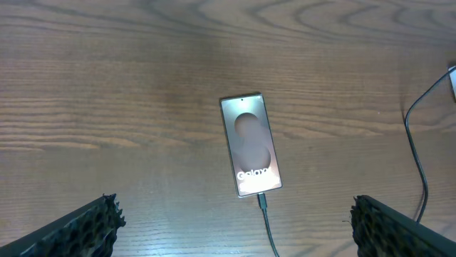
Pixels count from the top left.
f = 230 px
Physically, the phone at pixel 244,114 is about 163 mm in length.
From the lens, the phone at pixel 244,114 is about 391 mm away.
The real width of the phone at pixel 244,114 is roughly 76 mm.
